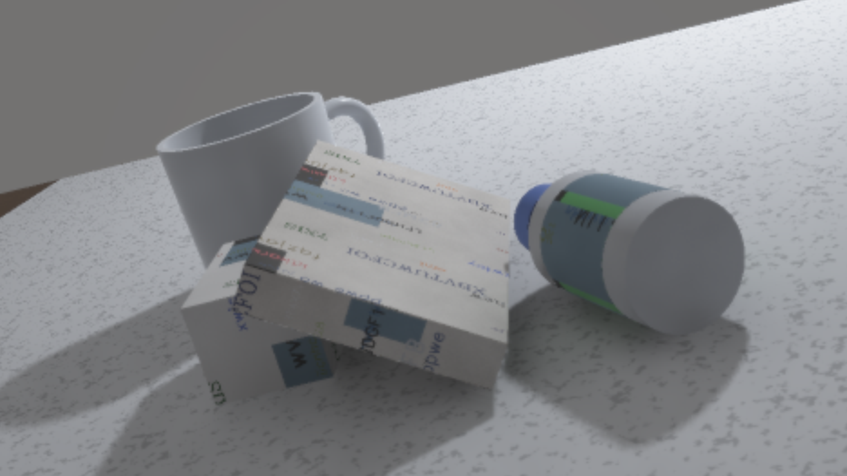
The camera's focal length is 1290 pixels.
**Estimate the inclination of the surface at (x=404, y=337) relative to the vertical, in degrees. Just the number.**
0

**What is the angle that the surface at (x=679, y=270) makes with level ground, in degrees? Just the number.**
90

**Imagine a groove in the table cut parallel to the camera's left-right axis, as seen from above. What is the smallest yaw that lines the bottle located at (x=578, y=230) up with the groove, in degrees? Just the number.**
67

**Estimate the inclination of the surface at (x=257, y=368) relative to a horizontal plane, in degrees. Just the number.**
90

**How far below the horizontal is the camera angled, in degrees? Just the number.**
17

